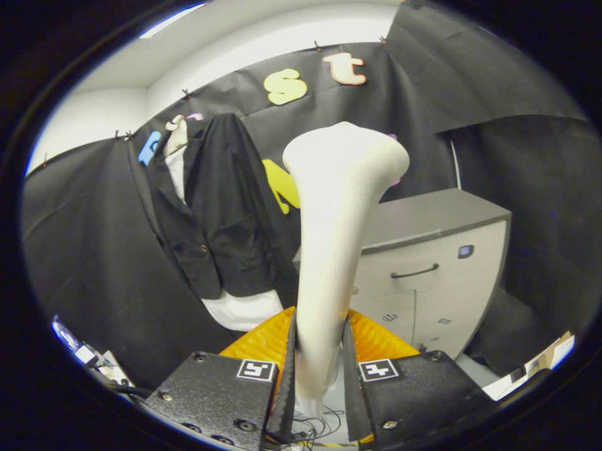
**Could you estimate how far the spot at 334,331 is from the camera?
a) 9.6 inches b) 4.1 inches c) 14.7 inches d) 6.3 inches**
b) 4.1 inches

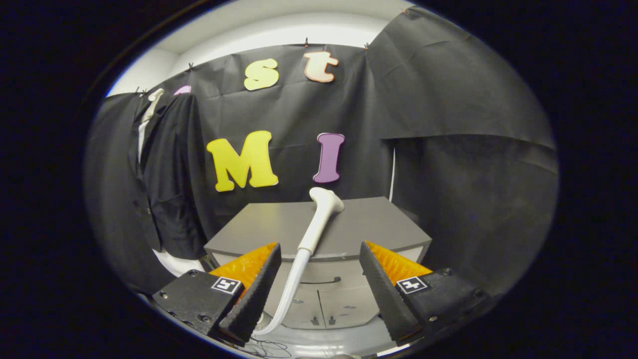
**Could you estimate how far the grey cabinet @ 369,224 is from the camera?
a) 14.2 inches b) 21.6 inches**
a) 14.2 inches

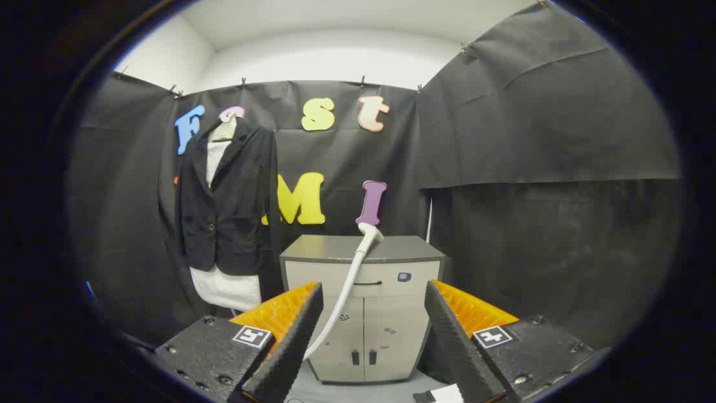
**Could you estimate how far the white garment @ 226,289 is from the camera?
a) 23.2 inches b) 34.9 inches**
a) 23.2 inches

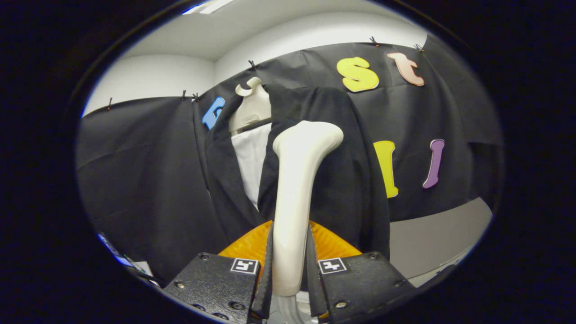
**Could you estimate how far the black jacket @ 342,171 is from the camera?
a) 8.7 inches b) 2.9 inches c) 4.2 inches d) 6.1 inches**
a) 8.7 inches

